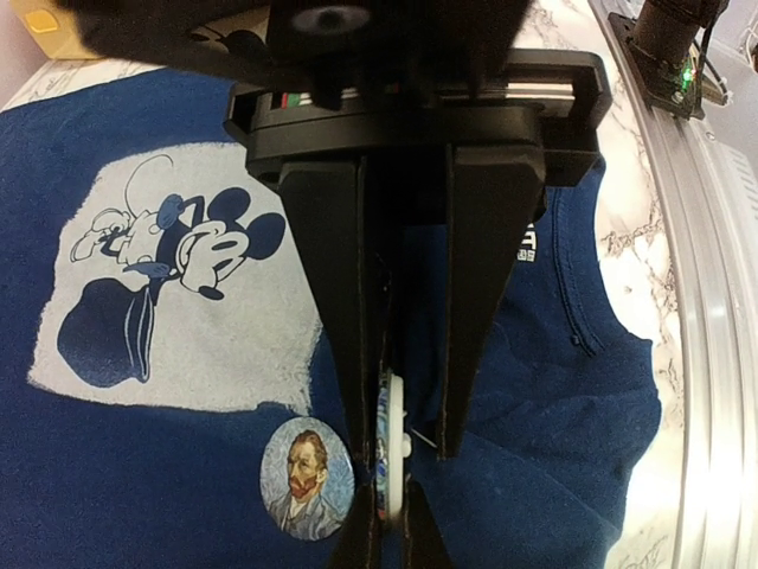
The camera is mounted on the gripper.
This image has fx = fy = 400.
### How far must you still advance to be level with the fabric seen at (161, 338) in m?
About 0.088 metres, forward only.

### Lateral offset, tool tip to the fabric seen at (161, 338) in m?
Close to 0.113 metres left.

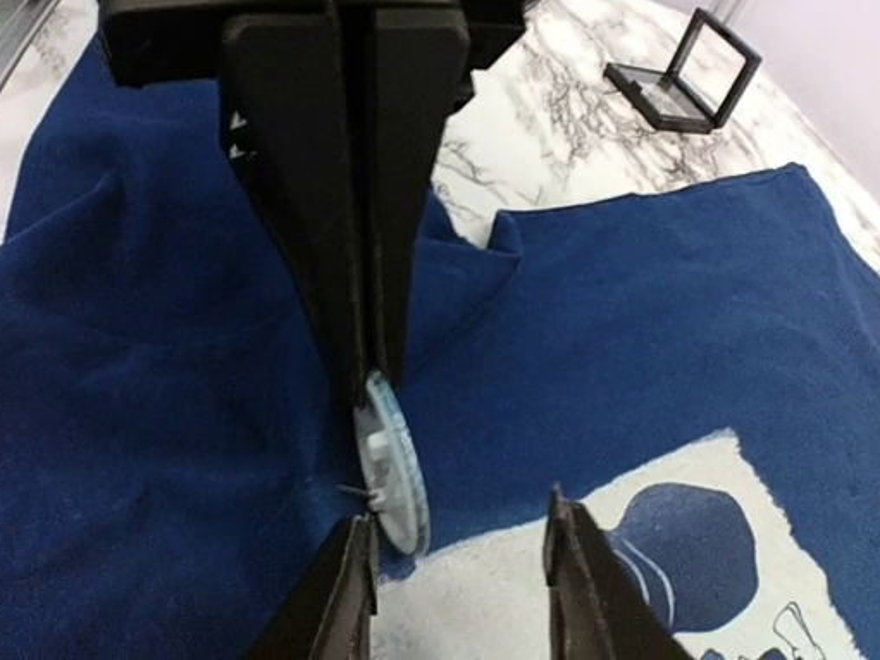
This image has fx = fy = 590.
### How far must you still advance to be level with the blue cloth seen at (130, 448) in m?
About 0.038 metres, forward only.

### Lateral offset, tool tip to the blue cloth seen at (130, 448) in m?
Close to 0.083 metres left.

